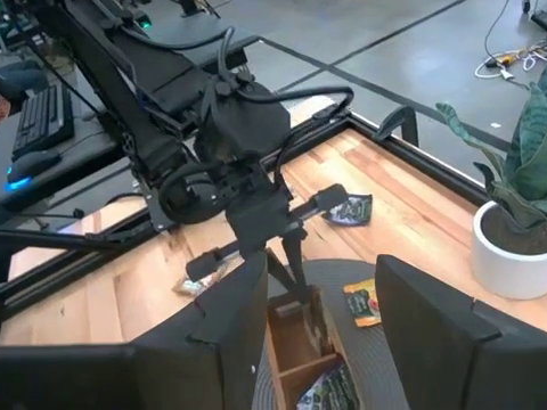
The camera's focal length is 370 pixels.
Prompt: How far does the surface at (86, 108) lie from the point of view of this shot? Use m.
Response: Close to 1.059 m.

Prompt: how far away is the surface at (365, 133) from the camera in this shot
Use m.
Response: Maybe 0.711 m.

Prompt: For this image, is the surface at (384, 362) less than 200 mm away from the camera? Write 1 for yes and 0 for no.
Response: 0

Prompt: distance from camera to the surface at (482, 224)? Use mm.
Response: 408 mm from the camera.

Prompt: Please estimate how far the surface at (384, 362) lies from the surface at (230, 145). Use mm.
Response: Somewhere around 286 mm.

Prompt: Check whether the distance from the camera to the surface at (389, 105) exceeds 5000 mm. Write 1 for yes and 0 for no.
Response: 0

